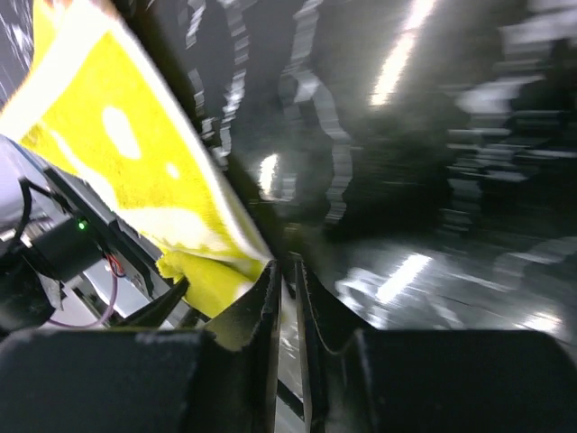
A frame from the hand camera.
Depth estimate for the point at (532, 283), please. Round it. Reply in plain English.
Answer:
The point at (532, 283) lies at roughly 10 cm from the camera.
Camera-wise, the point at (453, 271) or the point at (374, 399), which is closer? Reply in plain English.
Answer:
Comparing how far the point at (453, 271) and the point at (374, 399) are from the camera, the nearer is the point at (374, 399).
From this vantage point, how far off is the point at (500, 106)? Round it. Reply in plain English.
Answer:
The photo places the point at (500, 106) at a depth of 8 cm.
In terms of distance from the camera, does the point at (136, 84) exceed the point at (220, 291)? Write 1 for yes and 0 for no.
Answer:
0
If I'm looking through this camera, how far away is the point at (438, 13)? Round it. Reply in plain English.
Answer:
Along the camera's viewing axis, the point at (438, 13) is 8 cm out.
